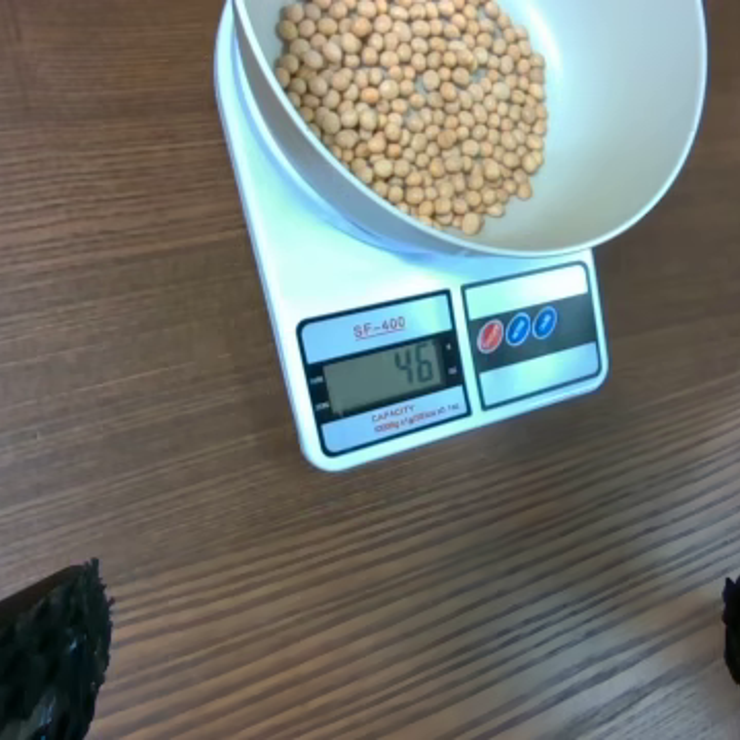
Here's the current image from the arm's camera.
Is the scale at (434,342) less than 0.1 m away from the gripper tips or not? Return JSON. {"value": false}
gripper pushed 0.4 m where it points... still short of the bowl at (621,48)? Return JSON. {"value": false}
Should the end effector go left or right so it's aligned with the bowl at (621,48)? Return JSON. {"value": "right"}
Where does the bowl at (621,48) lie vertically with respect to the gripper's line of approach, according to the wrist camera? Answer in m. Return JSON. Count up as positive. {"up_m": 0.071}
